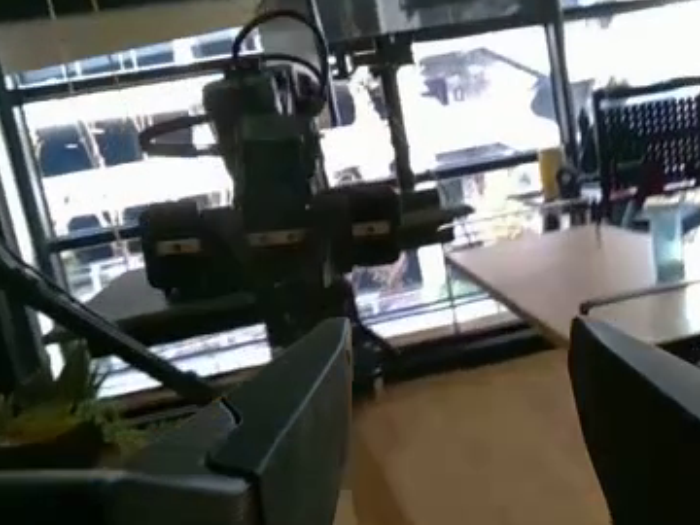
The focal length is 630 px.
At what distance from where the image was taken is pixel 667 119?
7.500 feet

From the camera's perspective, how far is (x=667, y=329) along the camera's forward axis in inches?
14.80

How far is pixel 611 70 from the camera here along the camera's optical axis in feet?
12.700

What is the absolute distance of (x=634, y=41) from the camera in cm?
384.3

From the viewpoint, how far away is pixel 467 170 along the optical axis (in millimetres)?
3831

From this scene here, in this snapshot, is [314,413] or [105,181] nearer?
[314,413]

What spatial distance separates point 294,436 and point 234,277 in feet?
1.348

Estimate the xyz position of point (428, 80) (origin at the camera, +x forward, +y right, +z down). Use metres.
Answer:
(3.841, 0.495, -1.133)

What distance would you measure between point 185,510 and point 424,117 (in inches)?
156.09

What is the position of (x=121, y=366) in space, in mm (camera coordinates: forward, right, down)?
(826, -284, 129)

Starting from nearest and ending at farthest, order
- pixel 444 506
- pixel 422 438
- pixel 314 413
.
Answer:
pixel 314 413 < pixel 444 506 < pixel 422 438

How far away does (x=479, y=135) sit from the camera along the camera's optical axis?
12.742 ft

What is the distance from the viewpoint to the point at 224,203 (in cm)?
46.6

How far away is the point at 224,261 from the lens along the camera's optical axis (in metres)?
0.469

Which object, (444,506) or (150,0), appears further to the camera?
(150,0)

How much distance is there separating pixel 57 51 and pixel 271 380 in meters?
4.190

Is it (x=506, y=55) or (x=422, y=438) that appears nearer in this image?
(x=422, y=438)

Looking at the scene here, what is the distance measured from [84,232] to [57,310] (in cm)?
340.6

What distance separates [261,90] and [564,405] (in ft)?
1.389

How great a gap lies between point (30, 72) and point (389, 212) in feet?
12.742

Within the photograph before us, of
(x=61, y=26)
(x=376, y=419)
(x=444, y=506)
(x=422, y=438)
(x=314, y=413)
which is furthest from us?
(x=61, y=26)

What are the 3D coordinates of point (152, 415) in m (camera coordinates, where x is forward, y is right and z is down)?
(0.775, -0.230, 0.179)

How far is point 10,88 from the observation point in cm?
371.2
